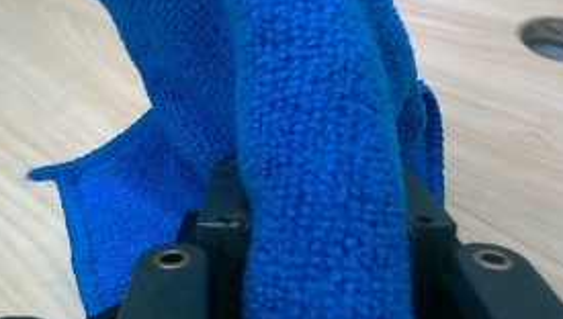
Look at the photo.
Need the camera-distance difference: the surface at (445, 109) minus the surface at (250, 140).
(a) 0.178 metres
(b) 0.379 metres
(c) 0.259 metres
(a)
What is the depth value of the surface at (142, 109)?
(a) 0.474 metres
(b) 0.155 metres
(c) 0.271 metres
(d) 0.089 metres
(c)
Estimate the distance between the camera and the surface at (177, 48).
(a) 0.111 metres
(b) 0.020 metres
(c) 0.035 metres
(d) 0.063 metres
(a)
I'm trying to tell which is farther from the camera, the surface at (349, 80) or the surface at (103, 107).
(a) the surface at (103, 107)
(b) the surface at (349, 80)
(a)
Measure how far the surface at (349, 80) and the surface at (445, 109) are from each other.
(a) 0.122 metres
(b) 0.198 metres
(b)
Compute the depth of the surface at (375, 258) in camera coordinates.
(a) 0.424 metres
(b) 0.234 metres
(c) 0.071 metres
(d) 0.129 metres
(c)
